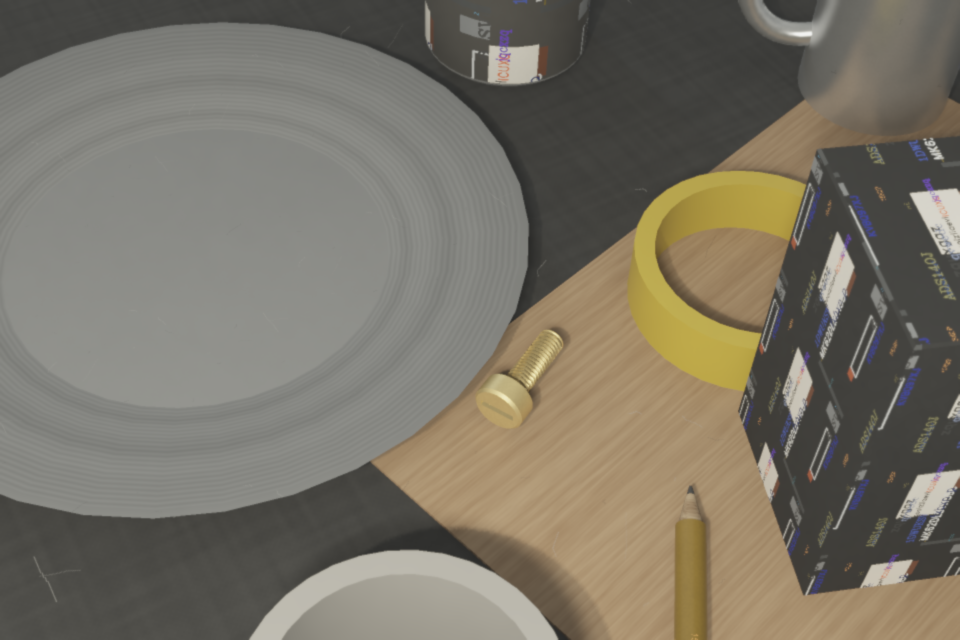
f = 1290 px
**Tell me the distance from the viewpoint to pixel [240, 42]. Measure in cm. A rough figure will do. Just the number.**
56

**Could you tell me how far apart the bolt at [513, 389] and pixel [169, 39] really are? Measure in cm. A rough figure will do. Just the number.**
24

**I'd like the distance from the camera to the bolt at [513, 389]. Measure in cm. A rough figure will do. Just the number.**
44

**distance camera the plate at [237, 265]
Measure in cm. A rough figure will do. Just the number.**
50

**If I'm looking through this camera, how far away is pixel [809, 181]? Measure in cm. A rough figure will do. Just the number.**
37

**Compare the depth of pixel [520, 65] and pixel [47, 372]. Which is farther?**
pixel [520, 65]

